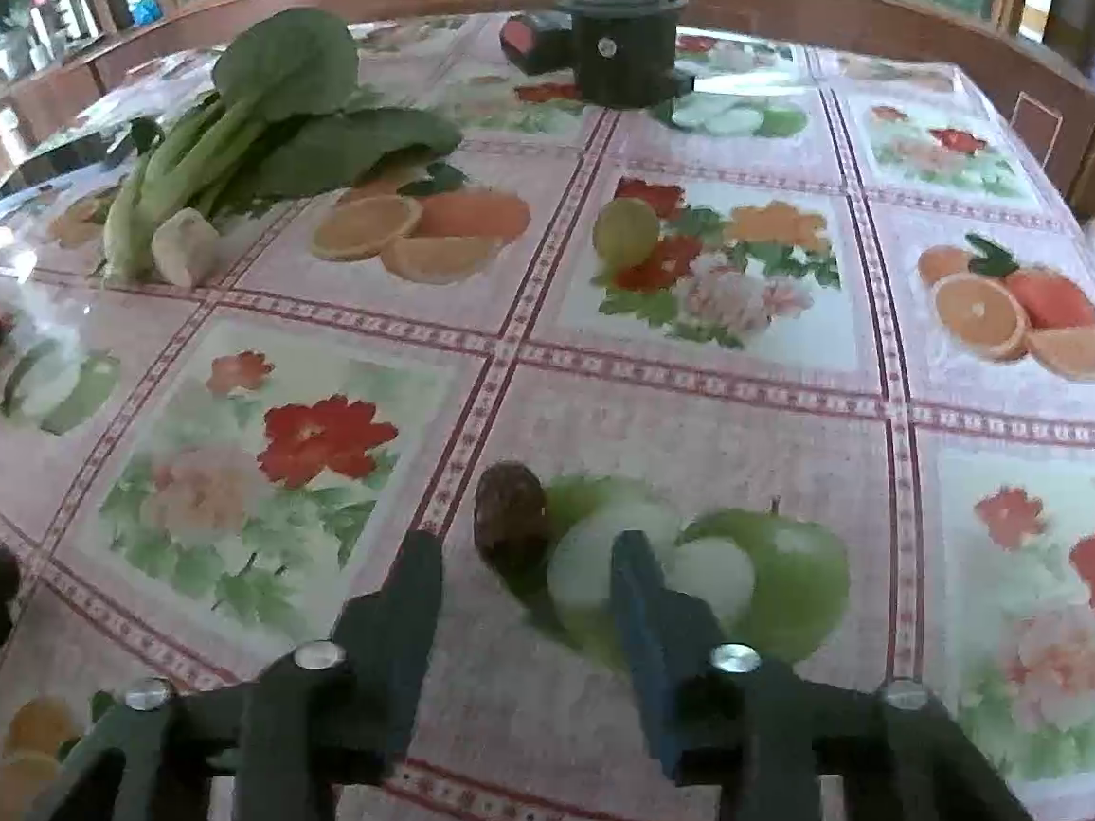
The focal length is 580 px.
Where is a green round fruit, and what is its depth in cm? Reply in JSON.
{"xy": [626, 228], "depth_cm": 20.9}
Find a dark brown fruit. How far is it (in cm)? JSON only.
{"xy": [511, 527], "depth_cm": 12.7}
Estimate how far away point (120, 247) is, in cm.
20.0
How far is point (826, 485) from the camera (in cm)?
13.7
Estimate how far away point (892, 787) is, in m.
0.047
